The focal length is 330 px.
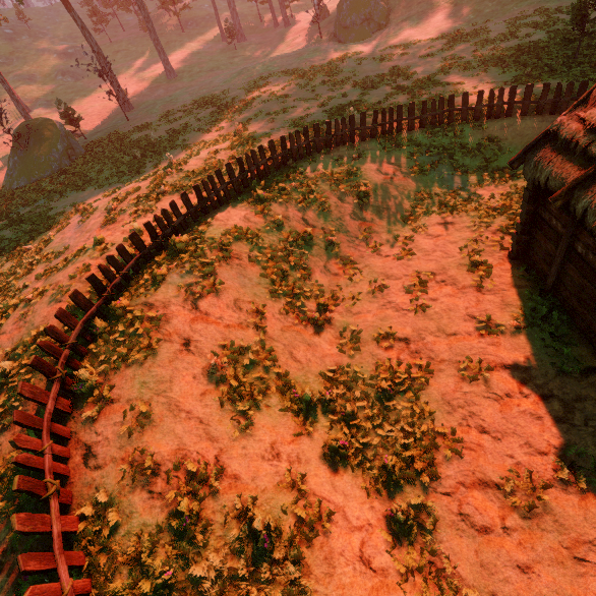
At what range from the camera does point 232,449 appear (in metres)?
7.01

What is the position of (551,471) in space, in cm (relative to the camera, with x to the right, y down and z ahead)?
(519, 354, 646)

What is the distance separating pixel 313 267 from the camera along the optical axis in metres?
12.3

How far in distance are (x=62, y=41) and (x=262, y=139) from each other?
236ft

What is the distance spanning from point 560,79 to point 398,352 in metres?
17.6

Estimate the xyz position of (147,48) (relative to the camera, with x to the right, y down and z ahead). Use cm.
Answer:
(-2481, -4141, 5521)

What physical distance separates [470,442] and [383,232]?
8.52 meters

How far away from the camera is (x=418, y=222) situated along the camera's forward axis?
43.7ft

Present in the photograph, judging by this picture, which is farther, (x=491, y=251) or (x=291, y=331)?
(x=491, y=251)

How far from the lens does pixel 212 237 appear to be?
11.4 metres

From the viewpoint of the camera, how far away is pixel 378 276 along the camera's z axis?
11785mm

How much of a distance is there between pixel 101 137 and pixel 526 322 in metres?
37.3

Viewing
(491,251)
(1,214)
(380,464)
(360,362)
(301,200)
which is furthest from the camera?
(1,214)

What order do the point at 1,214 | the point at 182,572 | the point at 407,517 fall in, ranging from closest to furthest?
the point at 182,572
the point at 407,517
the point at 1,214

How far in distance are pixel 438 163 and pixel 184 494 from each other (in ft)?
53.1

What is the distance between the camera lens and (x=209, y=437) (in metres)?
7.03

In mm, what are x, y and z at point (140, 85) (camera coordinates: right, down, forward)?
(-20954, -28347, 44491)

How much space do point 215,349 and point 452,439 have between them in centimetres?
616

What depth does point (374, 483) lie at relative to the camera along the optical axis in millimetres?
7153

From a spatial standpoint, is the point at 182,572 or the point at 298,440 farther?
the point at 298,440

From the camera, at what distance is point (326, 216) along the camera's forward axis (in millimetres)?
13552

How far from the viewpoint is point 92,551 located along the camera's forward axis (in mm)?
5641

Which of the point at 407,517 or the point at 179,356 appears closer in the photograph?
the point at 407,517
